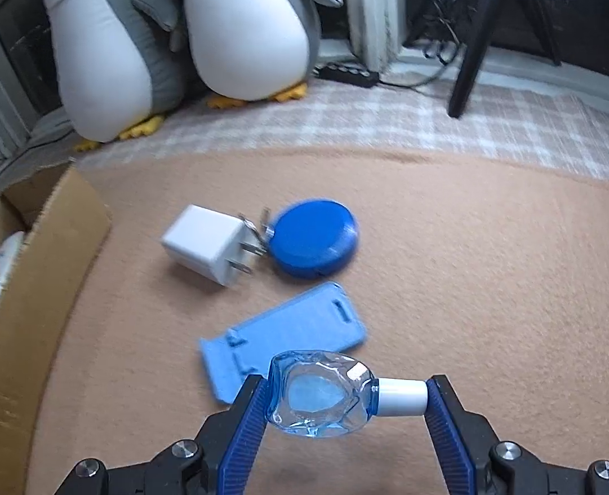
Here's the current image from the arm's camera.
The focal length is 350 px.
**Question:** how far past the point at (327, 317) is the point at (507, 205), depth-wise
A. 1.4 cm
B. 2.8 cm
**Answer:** B. 2.8 cm

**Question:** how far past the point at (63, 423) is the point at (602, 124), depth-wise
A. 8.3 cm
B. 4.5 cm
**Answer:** A. 8.3 cm

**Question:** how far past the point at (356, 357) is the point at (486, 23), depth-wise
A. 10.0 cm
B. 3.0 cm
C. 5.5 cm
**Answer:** C. 5.5 cm

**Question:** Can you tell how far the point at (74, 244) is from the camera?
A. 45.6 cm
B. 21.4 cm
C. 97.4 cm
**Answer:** B. 21.4 cm

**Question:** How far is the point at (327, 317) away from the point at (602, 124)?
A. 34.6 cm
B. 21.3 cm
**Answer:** A. 34.6 cm

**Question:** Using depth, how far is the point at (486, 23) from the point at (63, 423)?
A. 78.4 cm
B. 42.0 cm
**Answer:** B. 42.0 cm

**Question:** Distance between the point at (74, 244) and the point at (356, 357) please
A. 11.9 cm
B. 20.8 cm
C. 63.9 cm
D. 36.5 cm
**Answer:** B. 20.8 cm

